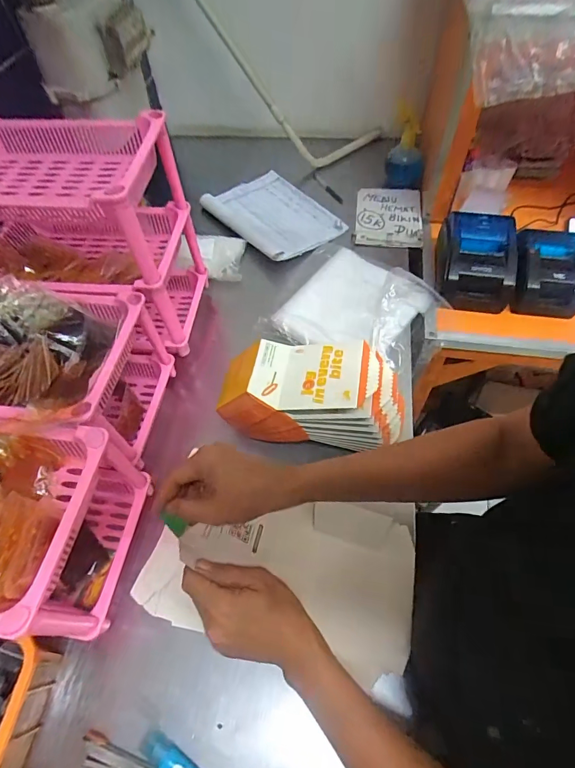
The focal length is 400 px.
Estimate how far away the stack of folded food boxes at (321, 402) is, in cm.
57.6
